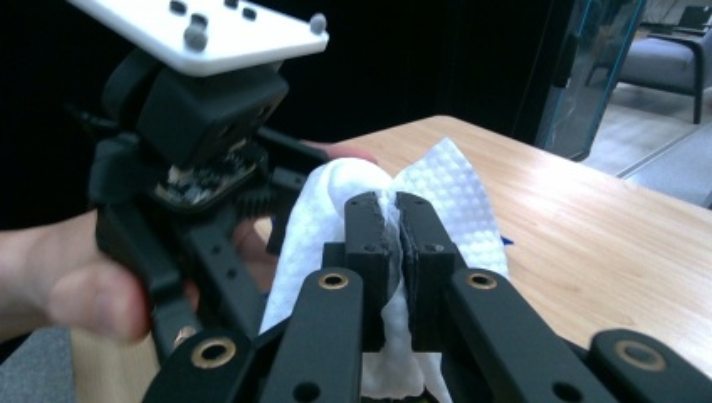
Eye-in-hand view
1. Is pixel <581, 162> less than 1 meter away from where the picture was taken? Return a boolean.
False
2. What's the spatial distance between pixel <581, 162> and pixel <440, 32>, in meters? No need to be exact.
1.11
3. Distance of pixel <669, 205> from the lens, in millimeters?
419
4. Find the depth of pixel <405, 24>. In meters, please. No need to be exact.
1.31
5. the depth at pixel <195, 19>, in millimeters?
93
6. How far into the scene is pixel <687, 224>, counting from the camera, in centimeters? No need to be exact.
39
